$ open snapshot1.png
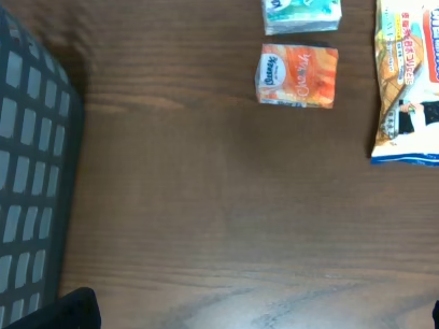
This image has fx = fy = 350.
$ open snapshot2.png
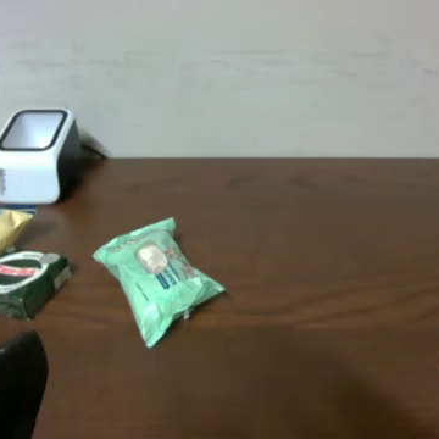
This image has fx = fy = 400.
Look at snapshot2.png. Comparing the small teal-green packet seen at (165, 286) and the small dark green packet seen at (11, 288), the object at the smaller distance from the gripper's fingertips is the small teal-green packet.
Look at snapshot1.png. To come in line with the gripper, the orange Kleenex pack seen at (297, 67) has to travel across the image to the left.
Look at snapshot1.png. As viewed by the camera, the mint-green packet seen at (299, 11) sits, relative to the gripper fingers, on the right.
